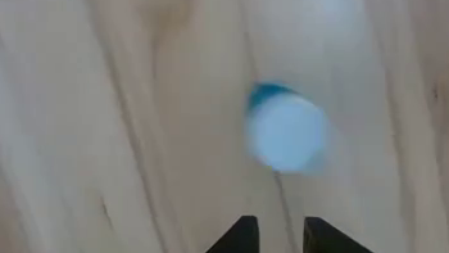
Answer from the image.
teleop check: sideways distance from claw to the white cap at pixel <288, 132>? Probably 0.3 cm right.
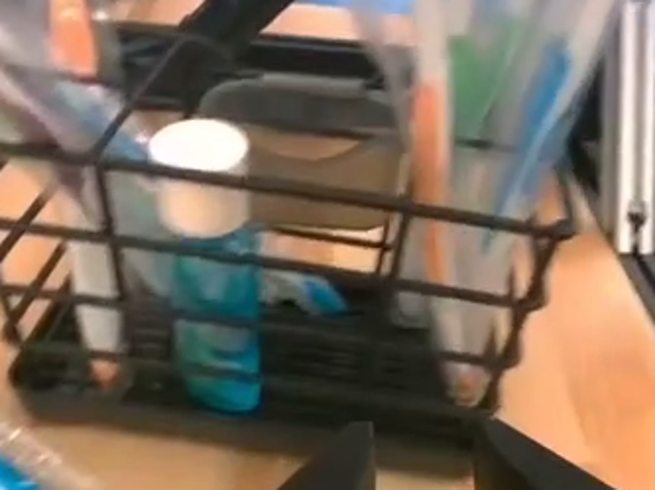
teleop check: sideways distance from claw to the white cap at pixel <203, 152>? Probably 5.0 cm left.
